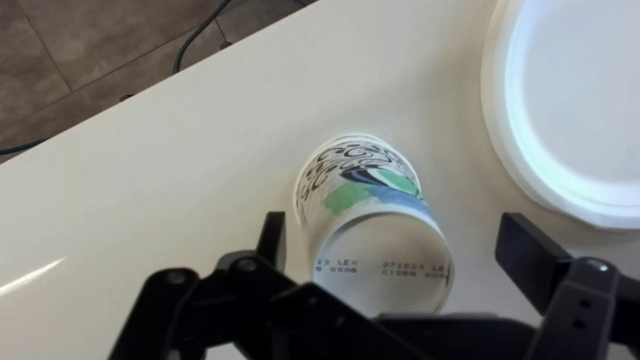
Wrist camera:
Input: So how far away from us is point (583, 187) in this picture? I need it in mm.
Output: approximately 282 mm
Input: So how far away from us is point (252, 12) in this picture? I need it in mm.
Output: approximately 1117 mm
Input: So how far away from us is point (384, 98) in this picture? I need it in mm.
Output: approximately 277 mm
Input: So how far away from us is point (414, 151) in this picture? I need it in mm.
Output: approximately 286 mm
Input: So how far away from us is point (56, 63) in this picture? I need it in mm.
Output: approximately 1157 mm
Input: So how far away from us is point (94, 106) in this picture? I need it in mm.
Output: approximately 1189 mm
